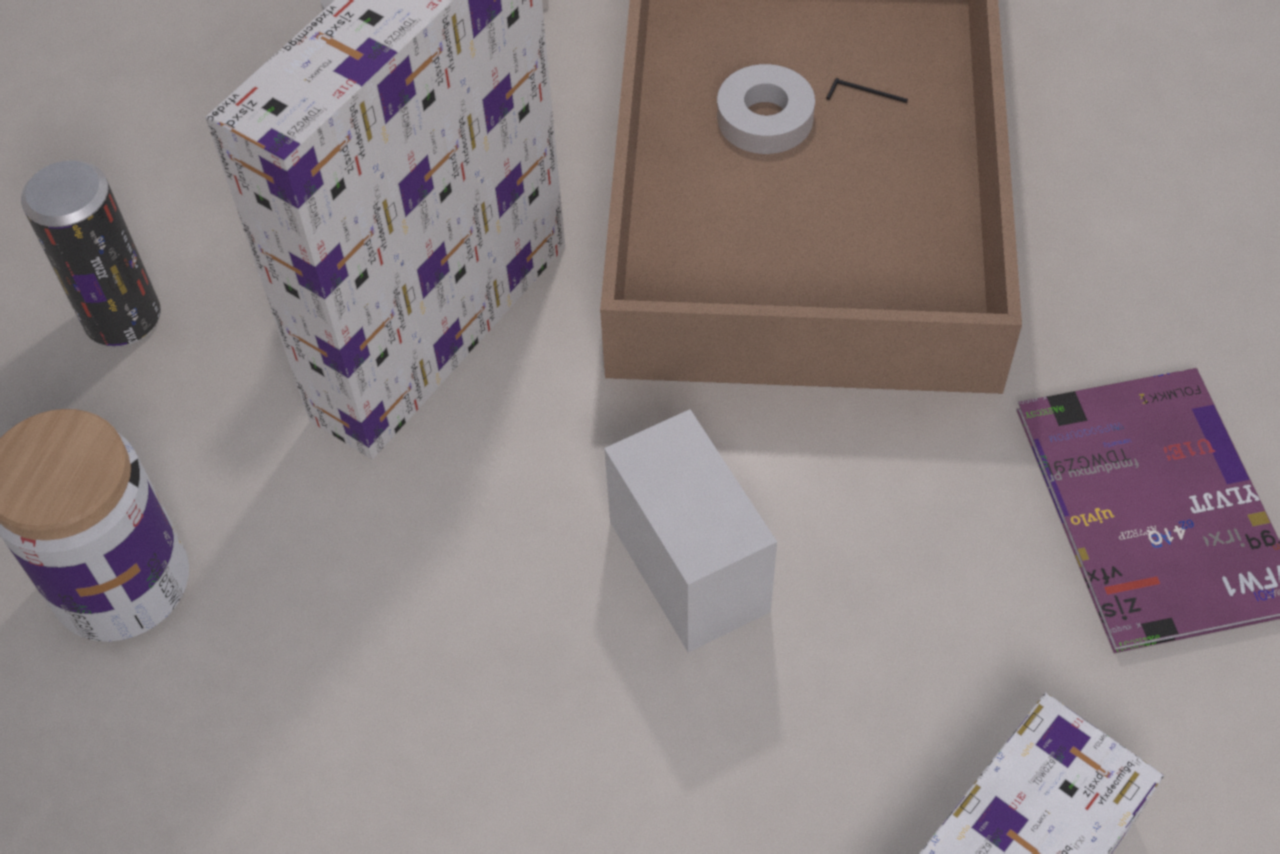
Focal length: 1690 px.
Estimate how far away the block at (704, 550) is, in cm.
101.1
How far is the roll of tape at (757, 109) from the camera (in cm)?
121.5
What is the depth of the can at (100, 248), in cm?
104.6
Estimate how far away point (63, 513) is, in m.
0.907
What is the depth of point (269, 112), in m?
0.861
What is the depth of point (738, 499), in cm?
95.9
